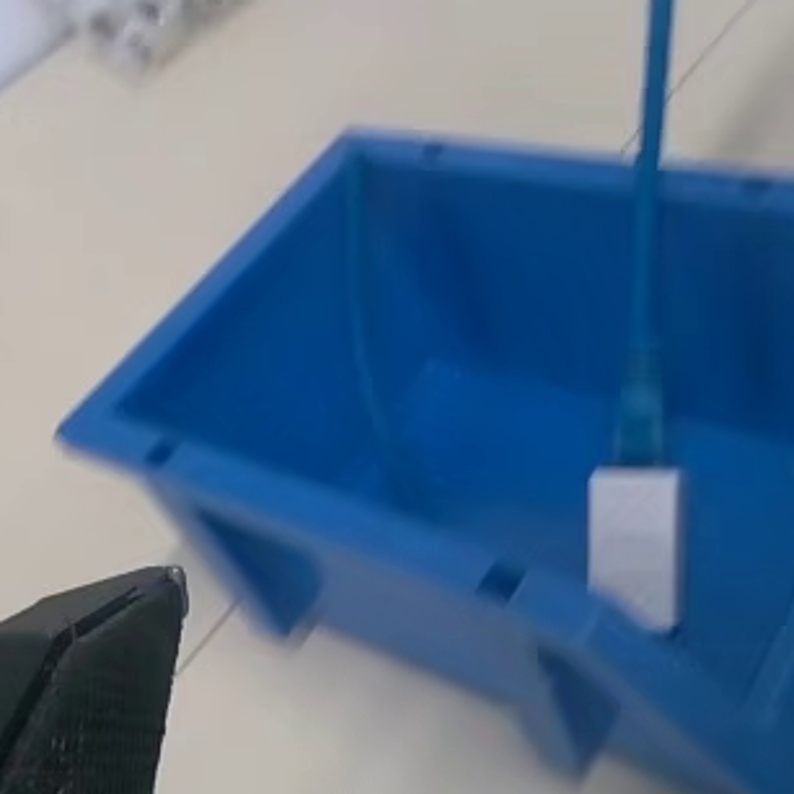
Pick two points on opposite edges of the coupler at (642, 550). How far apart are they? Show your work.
True span ~ 2.2 cm
Edge pixels: (588, 550), (678, 550)
Apparent span = 678 - 588 = 90 px
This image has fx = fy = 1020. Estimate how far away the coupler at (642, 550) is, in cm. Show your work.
Depth = focal length * true span / apparent span = 1020 * 2.2 / 90 = 24.9 cm
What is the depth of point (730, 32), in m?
0.446
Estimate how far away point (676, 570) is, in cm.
25.0
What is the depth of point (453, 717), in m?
0.267
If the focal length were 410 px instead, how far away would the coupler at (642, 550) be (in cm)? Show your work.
Depth = focal length * true span / apparent span = 410 * 2.2 / 90 = 10.0 cm
